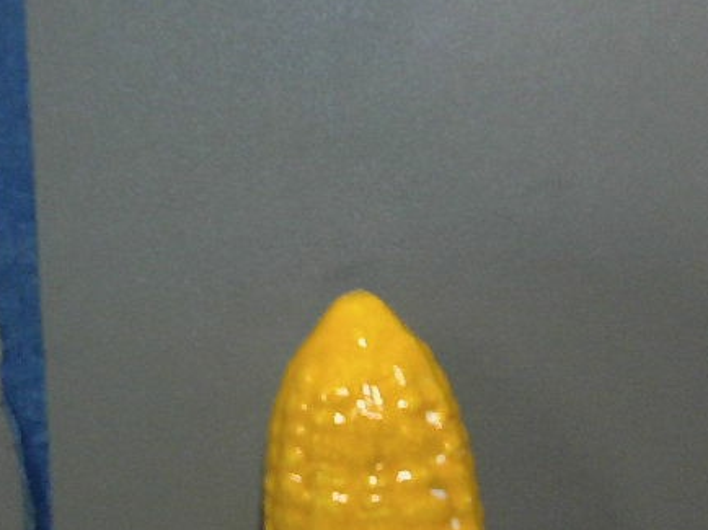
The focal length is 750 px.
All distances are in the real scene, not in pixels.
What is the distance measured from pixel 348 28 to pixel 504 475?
4.04 inches

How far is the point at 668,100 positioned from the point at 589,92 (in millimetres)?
17

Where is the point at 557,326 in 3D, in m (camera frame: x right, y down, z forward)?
(0.044, 0.014, 0.167)

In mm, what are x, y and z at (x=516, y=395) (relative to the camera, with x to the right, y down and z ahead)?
(35, 28, 166)

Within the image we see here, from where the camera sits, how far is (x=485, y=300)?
0.17 meters

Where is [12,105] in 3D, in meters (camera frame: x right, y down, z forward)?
(-0.073, -0.034, 0.159)

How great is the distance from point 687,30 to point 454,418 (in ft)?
0.34

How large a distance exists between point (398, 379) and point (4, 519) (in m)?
0.09

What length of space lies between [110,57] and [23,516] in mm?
101

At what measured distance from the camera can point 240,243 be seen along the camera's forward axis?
16.2 cm

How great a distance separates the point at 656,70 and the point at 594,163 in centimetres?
2.4

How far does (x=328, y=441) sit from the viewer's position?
0.420 feet

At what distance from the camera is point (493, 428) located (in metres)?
0.17

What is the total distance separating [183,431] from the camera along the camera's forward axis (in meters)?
0.16

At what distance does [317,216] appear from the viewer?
0.536 ft

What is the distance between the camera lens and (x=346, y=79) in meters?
0.17

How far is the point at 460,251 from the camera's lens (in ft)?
0.54

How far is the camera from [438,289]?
0.17 m
